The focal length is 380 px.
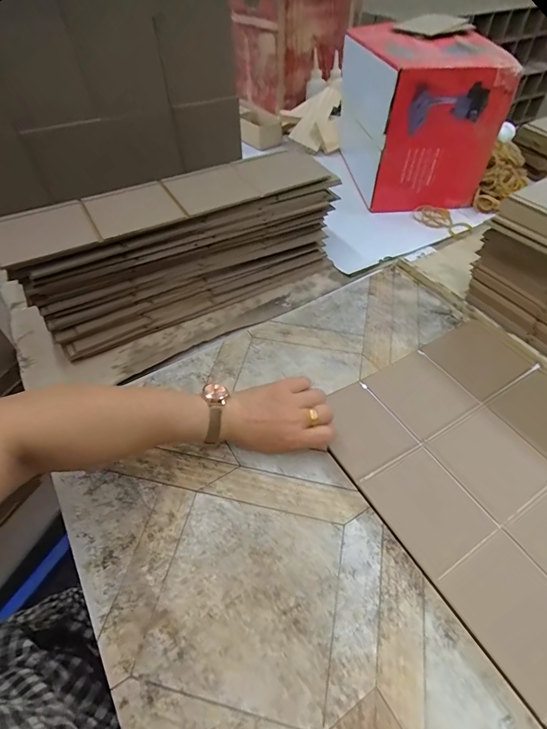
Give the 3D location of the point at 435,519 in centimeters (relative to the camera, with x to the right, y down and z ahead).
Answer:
(16.8, 16.1, 39.6)

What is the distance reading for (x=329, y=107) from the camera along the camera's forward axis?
103.8 cm

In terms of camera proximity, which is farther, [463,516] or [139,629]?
[463,516]

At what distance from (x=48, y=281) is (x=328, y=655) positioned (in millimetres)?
488

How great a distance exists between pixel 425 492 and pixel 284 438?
6.46 inches

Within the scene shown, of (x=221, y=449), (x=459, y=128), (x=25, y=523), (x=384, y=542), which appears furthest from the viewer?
(x=459, y=128)

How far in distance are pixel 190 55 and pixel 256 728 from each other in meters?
0.870

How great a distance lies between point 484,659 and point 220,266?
1.812 ft

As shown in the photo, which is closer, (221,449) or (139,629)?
(139,629)

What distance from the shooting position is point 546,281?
486 millimetres

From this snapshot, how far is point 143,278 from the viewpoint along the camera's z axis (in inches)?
21.05

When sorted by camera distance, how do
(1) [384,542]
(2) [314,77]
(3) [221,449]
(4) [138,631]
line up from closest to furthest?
1. (4) [138,631]
2. (1) [384,542]
3. (3) [221,449]
4. (2) [314,77]

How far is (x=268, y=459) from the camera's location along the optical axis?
0.445m

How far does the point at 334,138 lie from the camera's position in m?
1.007

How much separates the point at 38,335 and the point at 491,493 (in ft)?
2.142

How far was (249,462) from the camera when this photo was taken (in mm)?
442

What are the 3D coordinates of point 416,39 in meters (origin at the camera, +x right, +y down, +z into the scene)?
(0.275, -0.623, 0.735)

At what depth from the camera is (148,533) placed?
0.391m

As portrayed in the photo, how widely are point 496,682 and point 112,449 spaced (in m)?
0.382

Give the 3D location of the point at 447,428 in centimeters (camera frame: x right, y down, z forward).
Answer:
(21.1, 7.7, 46.4)

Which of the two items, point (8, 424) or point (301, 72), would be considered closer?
point (8, 424)

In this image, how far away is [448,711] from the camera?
30.5cm

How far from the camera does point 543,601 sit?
0.352 meters
